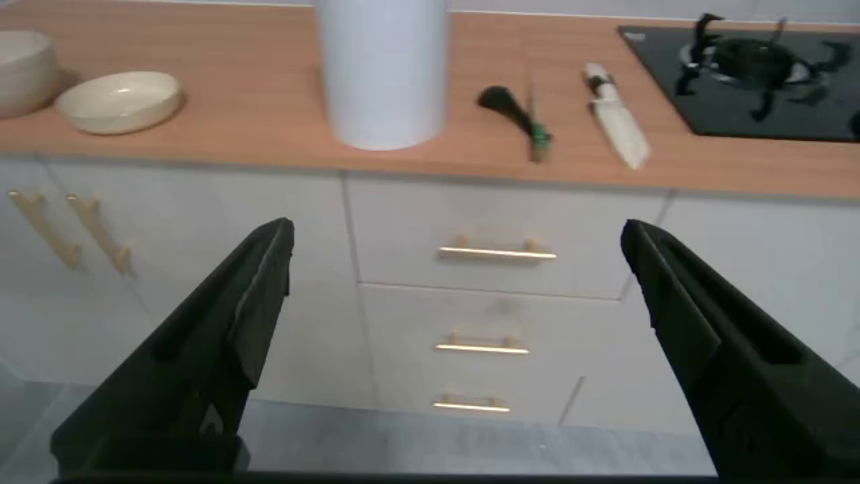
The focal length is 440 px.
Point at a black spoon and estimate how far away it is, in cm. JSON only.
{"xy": [508, 109], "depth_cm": 53.6}
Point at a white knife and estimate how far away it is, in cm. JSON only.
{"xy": [614, 114], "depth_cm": 53.1}
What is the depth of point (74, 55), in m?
0.69
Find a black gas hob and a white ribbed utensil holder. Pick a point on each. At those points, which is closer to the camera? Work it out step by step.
Black gas hob: at (753, 74), depth ≈ 63.2 cm
White ribbed utensil holder: at (380, 67), depth ≈ 41.6 cm
Depths: 41.6 < 63.2
Answer: white ribbed utensil holder
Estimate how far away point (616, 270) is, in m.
0.59
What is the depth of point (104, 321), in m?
0.79
